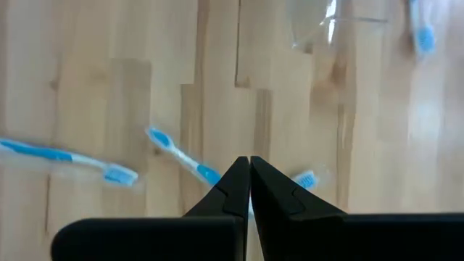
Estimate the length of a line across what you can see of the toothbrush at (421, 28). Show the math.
True size ≈ 2.5 cm
Endpoints: (412, 29), (432, 27)
Apparent size = √((432 − 412)² + (29 − 27)²) = 20 px
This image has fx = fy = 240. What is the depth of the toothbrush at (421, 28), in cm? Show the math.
Depth = focal length × true size ÷ apparent size = 240 × 2.5 ÷ 20 = 30.0 cm
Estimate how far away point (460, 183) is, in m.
0.302
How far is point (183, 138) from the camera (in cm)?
25.1
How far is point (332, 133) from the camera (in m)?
0.277
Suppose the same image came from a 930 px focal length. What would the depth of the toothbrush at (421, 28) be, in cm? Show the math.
Depth = focal length × true size ÷ apparent size = 930 × 2.5 ÷ 20 = 116.2 cm
